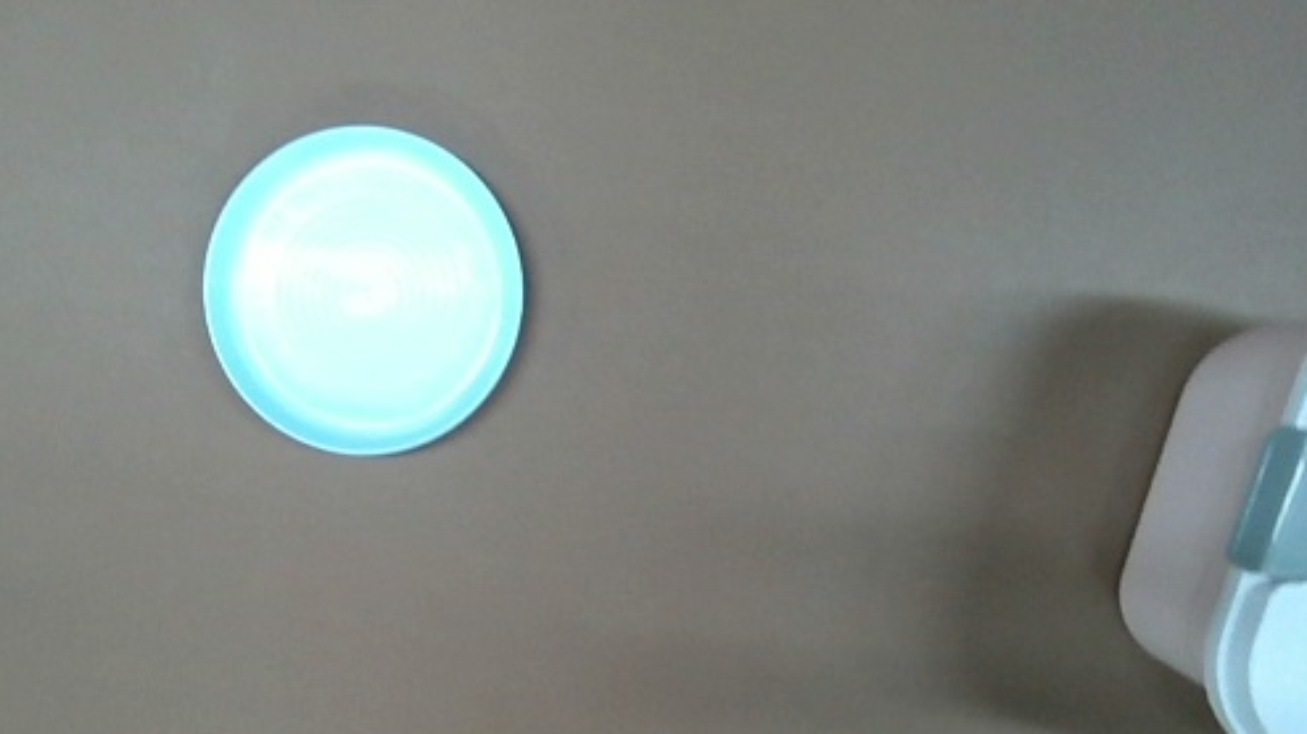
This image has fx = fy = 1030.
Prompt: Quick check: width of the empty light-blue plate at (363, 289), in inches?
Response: My estimate is 7.4 in.

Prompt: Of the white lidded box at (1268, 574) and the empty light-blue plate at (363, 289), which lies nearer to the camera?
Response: The white lidded box is in front.

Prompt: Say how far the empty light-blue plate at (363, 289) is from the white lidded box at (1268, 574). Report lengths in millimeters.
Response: Just about 470 mm.

